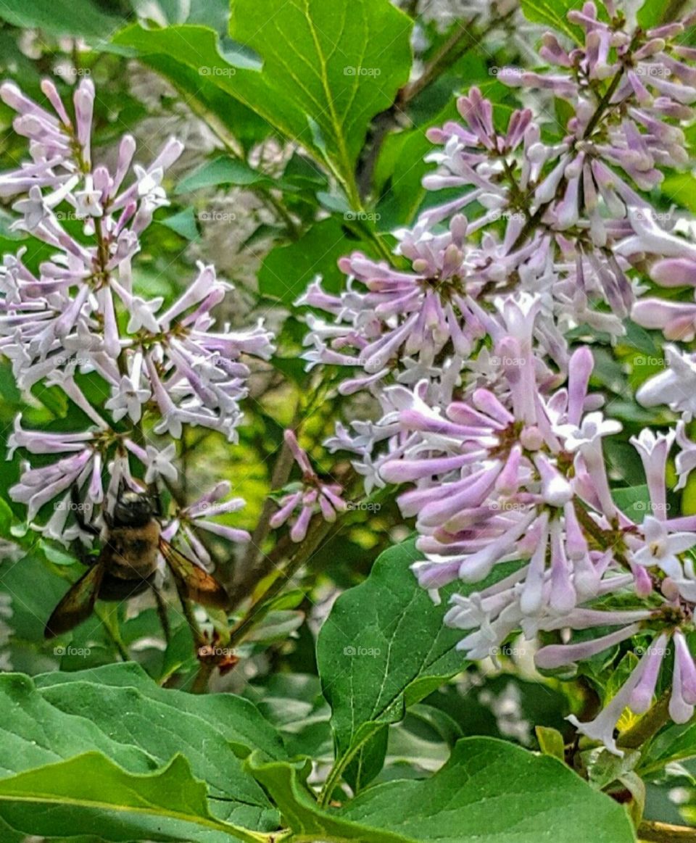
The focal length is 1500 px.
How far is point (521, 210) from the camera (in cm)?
22.6
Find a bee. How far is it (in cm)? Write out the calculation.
Location: (132, 564)
Endpoints: (71, 586), (214, 578)
Apparent size = √((214 - 71)² + (586 - 578)²) = 143 px
Real size ≈ 2.5 cm
Depth = focal length · real size / apparent size = 1500 · 2.5 / 143 = 26.2 cm
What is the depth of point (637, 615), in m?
0.187
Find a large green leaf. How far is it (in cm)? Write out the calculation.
Location: (204, 707)
Endpoints: (37, 677), (282, 741)
Apparent size = √((282 - 37)² + (741 - 677)²) = 253 px
Real size ≈ 3.6 cm
Depth = focal length · real size / apparent size = 1500 · 3.6 / 253 = 21.3 cm
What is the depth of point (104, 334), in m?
0.235
